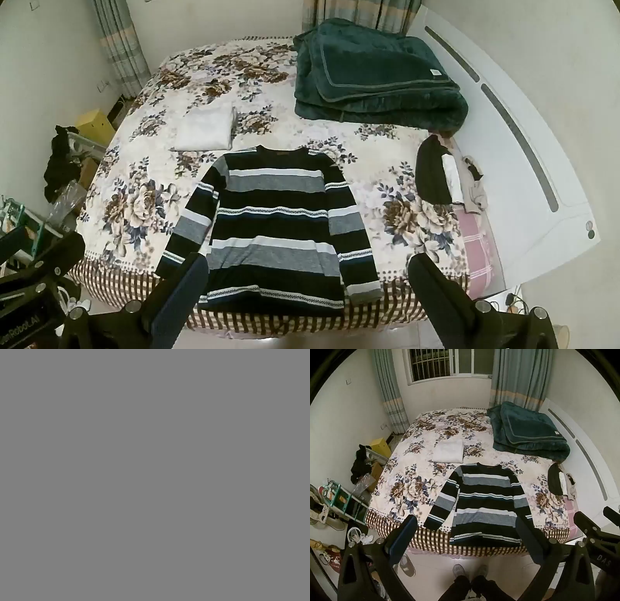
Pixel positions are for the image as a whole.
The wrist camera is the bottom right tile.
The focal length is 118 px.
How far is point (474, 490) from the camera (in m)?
0.795
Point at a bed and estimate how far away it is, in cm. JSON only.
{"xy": [403, 469], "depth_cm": 91.2}
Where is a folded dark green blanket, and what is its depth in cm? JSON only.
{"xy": [529, 434], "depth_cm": 82.7}
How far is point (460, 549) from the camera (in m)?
0.616
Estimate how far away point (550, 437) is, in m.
0.803
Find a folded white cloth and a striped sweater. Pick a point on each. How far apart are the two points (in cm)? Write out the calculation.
Folded white cloth: at (448, 452), depth ~ 93.4 cm
Striped sweater: at (484, 502), depth ~ 74.8 cm
Gap across the image ~ 44.6 cm
Depth gap = 93.4 - 74.8 = 18.6 cm
Distance = sqrt(gap across the image**2 + depth gap**2) = sqrt(44.6**2 + 18.6**2) = 48.3 cm
